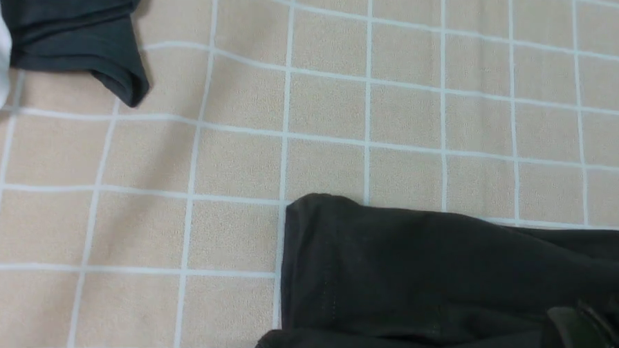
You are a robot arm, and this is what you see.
Quick check: how far is the spot at pixel (265, 118) from the spot at pixel (256, 85) in centimeters? Format: JSON
Answer: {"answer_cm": 2.0}
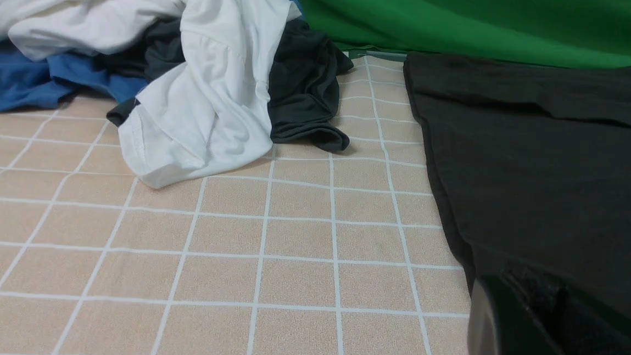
Quick check: how far is the spot at pixel (548, 75) from the spot at pixel (51, 310) in centimeters? Format: JSON
Answer: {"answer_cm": 56.3}
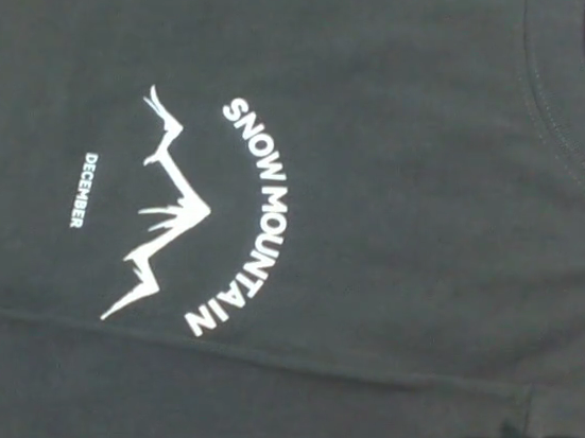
Quick check: how far is the spot at pixel (142, 339) from the spot at pixel (244, 108) in centimeters? Format: JSON
Answer: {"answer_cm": 9.1}
